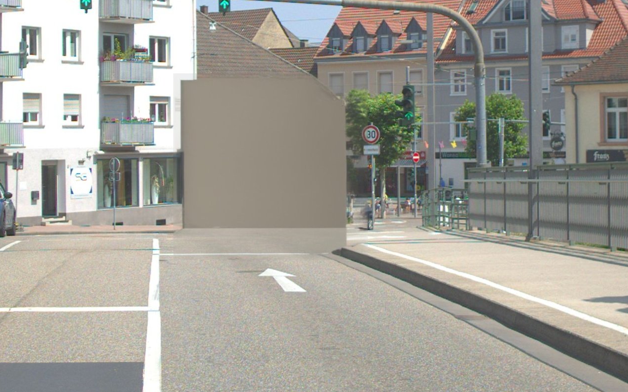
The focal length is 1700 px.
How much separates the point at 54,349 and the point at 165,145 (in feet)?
216

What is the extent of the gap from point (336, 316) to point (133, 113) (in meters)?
61.6

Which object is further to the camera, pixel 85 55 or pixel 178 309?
pixel 85 55

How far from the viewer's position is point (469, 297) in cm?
1858

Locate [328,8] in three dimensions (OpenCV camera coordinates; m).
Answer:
(0.29, -3.72, 33.77)

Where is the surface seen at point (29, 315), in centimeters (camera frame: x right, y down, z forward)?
(-277, 115, 1647)

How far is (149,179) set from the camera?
78.5 metres

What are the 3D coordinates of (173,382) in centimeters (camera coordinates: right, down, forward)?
(-95, 126, 1154)

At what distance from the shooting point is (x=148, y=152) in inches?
3073

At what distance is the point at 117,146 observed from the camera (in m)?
75.9

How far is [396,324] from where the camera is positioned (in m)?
15.8

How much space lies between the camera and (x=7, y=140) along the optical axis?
67.9 meters

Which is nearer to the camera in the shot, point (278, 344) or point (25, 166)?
point (278, 344)

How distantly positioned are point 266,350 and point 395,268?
1113 cm

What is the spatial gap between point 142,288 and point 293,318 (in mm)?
4423

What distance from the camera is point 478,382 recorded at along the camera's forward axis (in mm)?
11801

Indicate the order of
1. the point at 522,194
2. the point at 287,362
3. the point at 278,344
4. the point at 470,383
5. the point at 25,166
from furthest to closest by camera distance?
the point at 25,166, the point at 522,194, the point at 278,344, the point at 287,362, the point at 470,383

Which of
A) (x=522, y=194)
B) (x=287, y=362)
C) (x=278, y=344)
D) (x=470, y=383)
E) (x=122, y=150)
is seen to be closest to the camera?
(x=470, y=383)

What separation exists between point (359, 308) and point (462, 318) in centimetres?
150

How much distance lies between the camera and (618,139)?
7351 centimetres

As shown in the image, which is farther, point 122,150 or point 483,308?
point 122,150

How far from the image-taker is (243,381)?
1166 centimetres

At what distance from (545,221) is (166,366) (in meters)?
18.0
